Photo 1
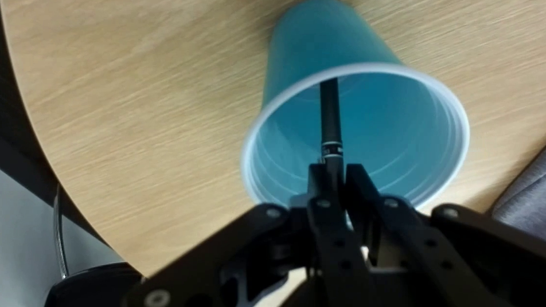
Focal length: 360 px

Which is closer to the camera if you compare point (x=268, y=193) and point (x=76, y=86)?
Of point (x=76, y=86) and point (x=268, y=193), the one nearer the lens is point (x=268, y=193).
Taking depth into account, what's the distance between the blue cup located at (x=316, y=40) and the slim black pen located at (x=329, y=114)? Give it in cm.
Measured in 3D, the distance from the blue cup located at (x=316, y=40) to the slim black pen located at (x=329, y=114) is 3.7 centimetres.
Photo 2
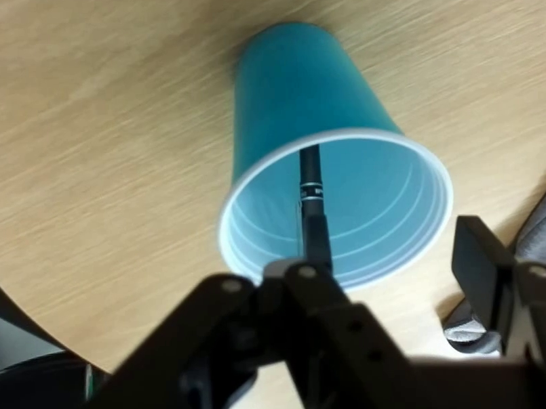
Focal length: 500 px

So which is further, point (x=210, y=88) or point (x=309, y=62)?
Of the two, point (x=210, y=88) and point (x=309, y=62), the farther is point (x=210, y=88).
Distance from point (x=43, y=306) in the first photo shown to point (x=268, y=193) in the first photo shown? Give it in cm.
The actual distance between point (x=268, y=193) in the first photo shown and point (x=43, y=306) in the first photo shown is close to 128.0 centimetres.
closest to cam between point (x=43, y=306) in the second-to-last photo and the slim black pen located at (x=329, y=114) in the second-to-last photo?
In the depth comparison of point (x=43, y=306) in the second-to-last photo and the slim black pen located at (x=329, y=114) in the second-to-last photo, the closer one is the slim black pen located at (x=329, y=114) in the second-to-last photo.
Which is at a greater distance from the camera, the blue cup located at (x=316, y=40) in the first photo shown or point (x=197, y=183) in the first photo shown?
Looking at the blue cup located at (x=316, y=40) in the first photo shown and point (x=197, y=183) in the first photo shown, the one further back is point (x=197, y=183) in the first photo shown.
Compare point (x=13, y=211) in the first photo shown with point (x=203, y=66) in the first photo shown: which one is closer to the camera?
Between point (x=13, y=211) in the first photo shown and point (x=203, y=66) in the first photo shown, the one closer to the camera is point (x=203, y=66) in the first photo shown.
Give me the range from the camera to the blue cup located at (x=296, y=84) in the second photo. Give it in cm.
The distance from the camera to the blue cup located at (x=296, y=84) in the second photo is 20.5 centimetres.
